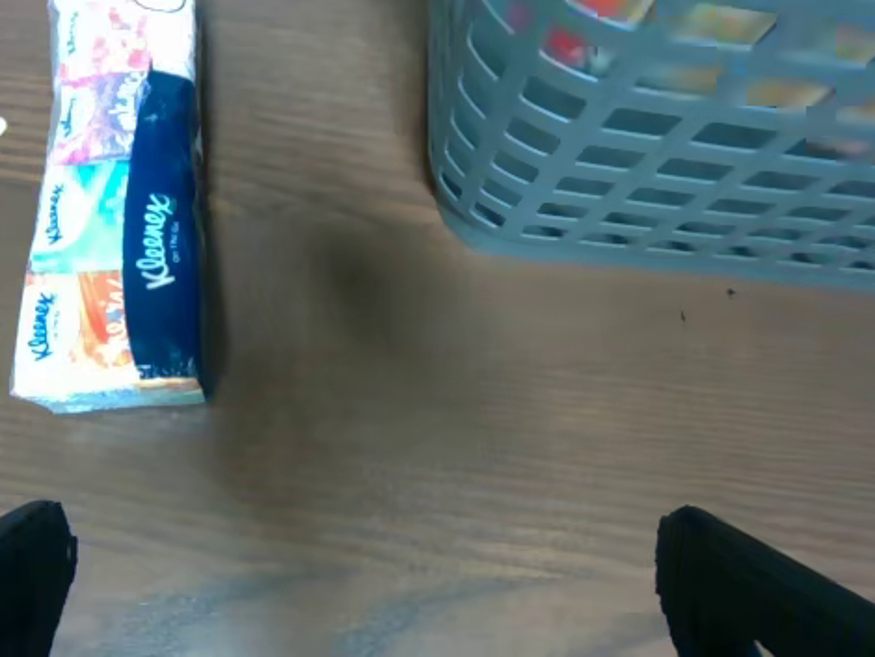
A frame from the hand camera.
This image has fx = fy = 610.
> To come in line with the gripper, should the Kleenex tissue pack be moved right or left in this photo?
right
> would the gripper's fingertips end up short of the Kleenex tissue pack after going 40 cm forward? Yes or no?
no
